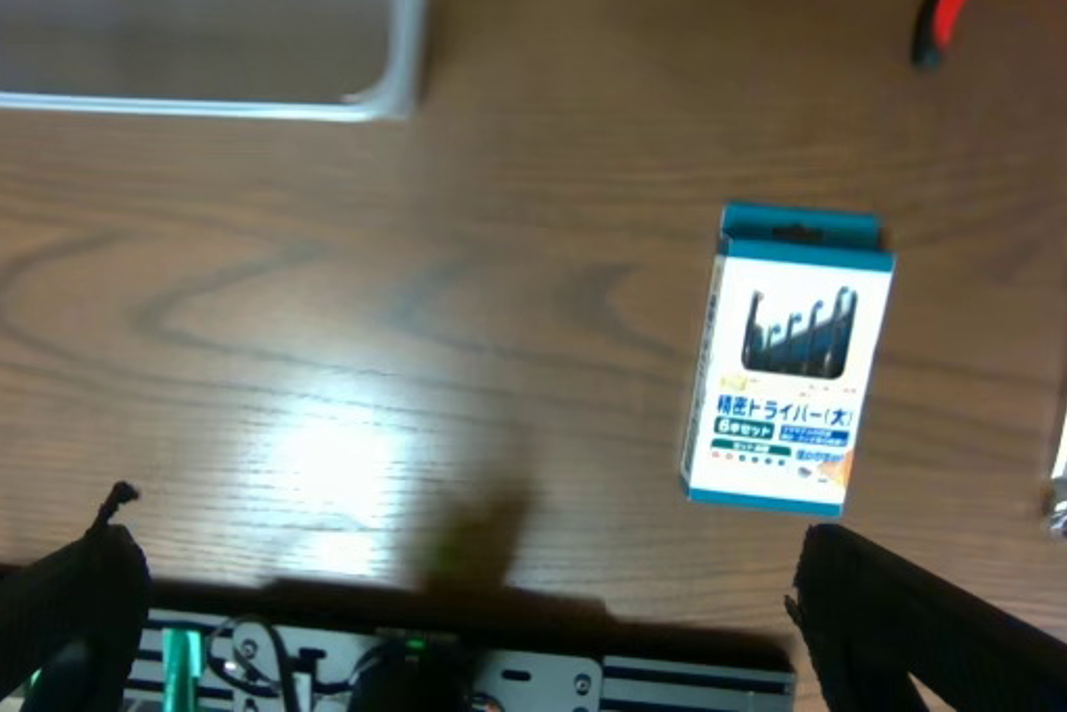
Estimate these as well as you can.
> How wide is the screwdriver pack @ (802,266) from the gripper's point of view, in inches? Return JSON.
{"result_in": 3.1}
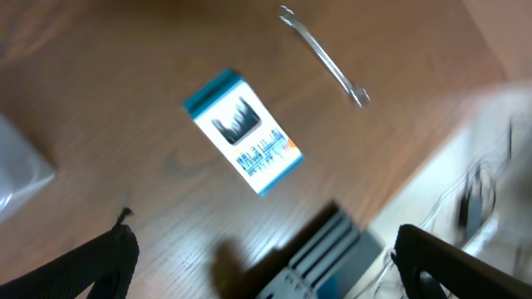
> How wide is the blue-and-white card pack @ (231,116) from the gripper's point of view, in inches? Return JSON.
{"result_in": 2.9}
